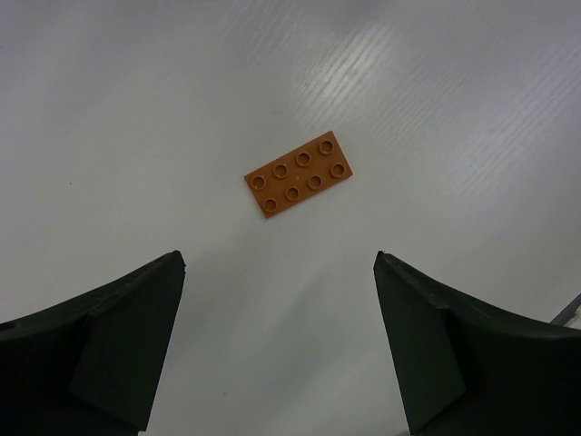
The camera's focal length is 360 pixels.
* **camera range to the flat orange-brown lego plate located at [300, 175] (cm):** 22.7
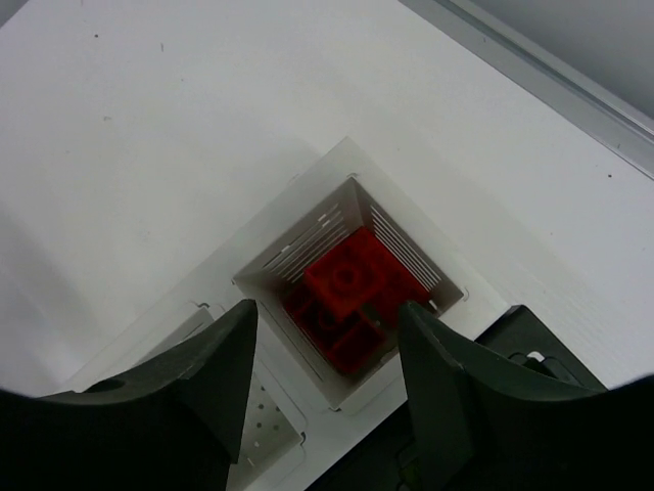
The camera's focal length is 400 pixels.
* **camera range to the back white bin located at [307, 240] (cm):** 21.5
